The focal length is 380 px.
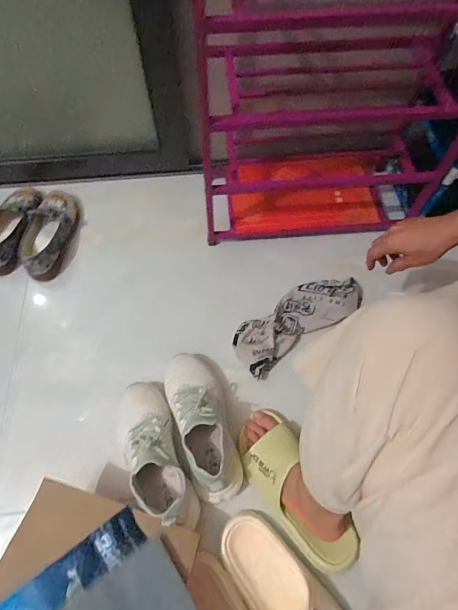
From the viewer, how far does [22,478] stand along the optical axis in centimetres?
72.9

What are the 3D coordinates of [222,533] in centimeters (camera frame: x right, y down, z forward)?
(-1.1, 38.0, 66.4)

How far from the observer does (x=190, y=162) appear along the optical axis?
0.985 meters

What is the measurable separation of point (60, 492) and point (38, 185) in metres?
0.784

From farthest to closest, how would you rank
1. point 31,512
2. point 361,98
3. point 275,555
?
point 361,98, point 275,555, point 31,512

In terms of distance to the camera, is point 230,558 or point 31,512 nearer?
point 31,512

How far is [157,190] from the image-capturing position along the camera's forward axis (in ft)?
3.298

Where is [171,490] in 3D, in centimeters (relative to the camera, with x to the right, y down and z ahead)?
(-9.5, 30.6, 65.2)

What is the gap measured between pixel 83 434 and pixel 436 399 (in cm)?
75.6

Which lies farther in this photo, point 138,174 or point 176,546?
point 138,174

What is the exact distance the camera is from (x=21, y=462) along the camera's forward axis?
747 mm

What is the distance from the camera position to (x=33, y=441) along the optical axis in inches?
30.78

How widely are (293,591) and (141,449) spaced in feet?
1.040

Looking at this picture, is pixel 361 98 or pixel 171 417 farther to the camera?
pixel 361 98

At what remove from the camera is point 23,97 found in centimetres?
84.9

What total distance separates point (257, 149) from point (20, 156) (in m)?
0.629

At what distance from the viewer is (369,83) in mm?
756

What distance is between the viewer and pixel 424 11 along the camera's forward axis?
57.4 cm

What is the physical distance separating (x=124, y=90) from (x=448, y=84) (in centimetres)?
70.2

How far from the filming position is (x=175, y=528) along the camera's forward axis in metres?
0.591

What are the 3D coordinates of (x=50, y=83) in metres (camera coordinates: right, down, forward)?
(-0.406, -0.505, 0.814)

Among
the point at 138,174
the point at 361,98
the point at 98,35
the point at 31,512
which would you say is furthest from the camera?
the point at 138,174

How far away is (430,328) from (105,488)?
1.969 feet
